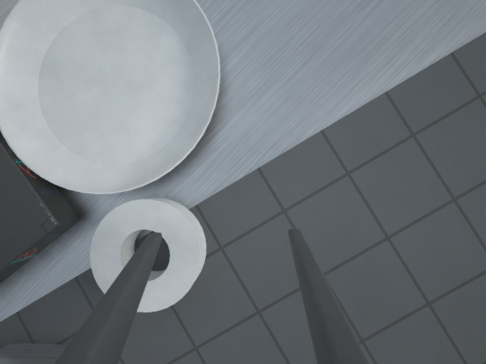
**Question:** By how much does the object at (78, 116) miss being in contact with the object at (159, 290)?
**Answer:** about 7 millimetres

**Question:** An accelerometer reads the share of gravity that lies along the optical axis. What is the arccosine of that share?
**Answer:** about 3 degrees

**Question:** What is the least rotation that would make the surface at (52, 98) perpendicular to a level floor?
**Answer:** about 90 degrees

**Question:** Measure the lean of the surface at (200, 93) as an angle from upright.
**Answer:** about 64 degrees

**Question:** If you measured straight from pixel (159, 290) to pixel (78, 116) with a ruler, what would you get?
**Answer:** about 132 millimetres

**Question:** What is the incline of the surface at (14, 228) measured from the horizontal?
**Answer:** about 0 degrees

